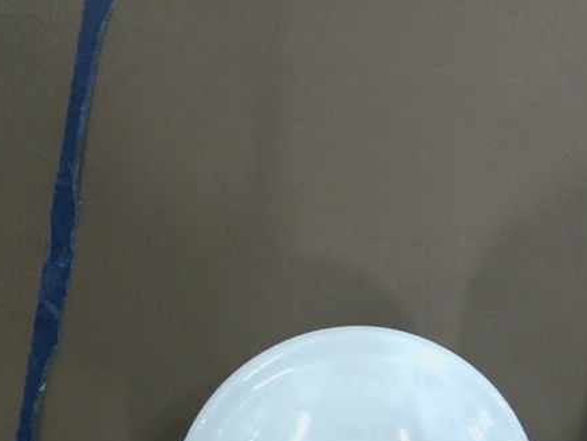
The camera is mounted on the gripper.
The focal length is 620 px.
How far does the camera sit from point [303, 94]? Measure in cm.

Around 22.1 centimetres.

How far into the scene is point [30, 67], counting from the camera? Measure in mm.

Around 221 millimetres.

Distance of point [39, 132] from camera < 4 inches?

No.

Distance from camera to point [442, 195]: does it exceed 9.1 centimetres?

Yes.

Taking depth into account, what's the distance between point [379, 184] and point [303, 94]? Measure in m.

Around 0.041 metres.

